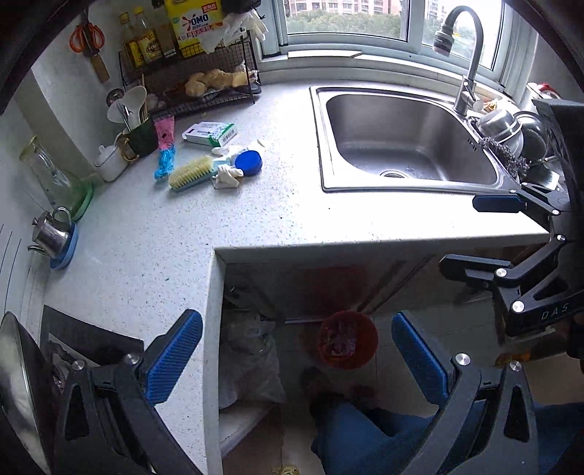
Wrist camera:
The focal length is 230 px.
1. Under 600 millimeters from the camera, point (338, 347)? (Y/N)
N
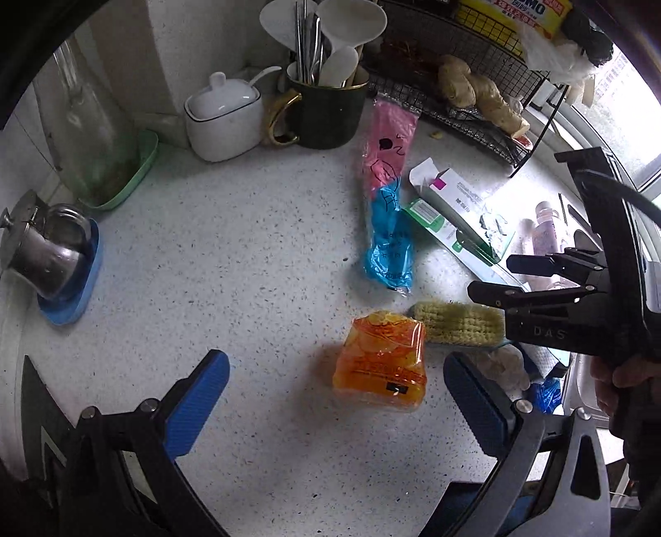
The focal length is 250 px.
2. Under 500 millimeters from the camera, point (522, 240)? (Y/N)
Y
